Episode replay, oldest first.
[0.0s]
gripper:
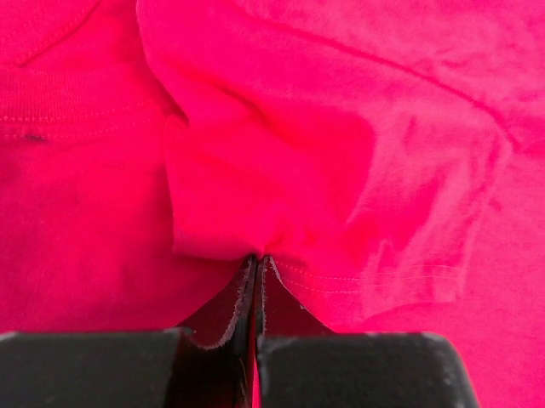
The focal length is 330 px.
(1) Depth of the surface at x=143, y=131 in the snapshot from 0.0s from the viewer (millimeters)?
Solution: ~136 millimetres
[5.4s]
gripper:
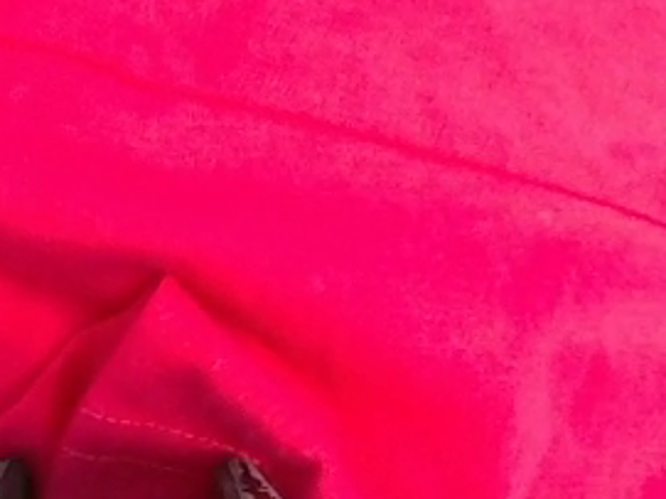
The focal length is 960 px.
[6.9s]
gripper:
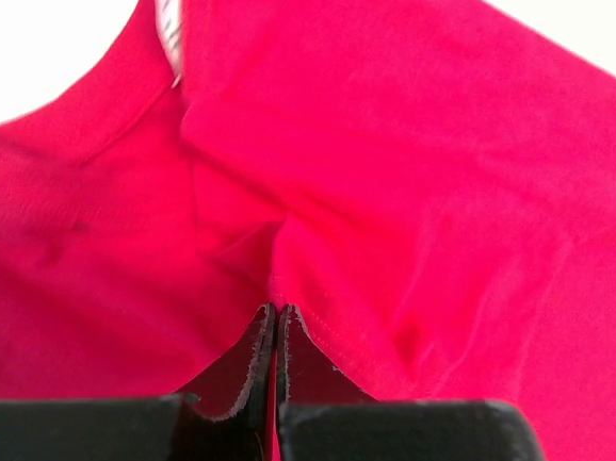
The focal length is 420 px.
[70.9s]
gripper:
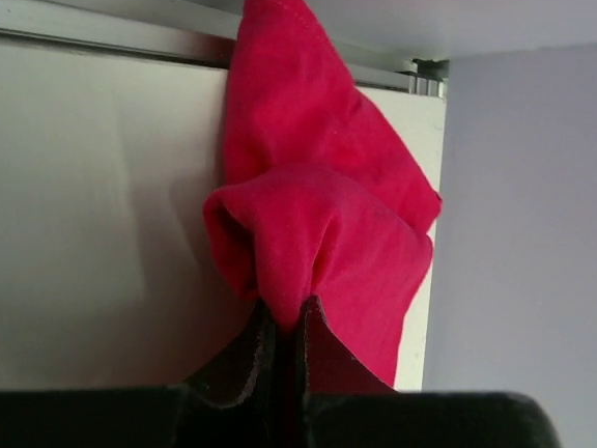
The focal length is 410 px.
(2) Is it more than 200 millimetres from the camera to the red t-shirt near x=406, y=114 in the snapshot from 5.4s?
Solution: No
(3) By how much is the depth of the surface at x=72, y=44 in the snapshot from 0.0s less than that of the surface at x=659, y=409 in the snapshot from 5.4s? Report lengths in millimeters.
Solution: 63 millimetres
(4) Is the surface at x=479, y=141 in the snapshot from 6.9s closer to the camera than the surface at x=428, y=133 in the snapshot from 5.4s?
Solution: No
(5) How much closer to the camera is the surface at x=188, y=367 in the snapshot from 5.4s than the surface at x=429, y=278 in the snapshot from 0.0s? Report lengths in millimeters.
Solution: 48 millimetres
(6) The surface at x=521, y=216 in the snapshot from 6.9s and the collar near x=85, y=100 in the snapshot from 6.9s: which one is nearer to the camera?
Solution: The collar near x=85, y=100 in the snapshot from 6.9s
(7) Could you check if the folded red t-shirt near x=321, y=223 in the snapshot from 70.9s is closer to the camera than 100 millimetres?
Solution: No
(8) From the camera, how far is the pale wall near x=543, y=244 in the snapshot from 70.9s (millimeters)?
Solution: ~358 millimetres
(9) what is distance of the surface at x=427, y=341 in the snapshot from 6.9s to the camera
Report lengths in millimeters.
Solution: ~207 millimetres
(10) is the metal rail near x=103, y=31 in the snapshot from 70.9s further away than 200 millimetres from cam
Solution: No
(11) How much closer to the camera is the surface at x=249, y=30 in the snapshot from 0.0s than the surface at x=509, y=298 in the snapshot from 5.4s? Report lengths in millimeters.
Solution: 30 millimetres
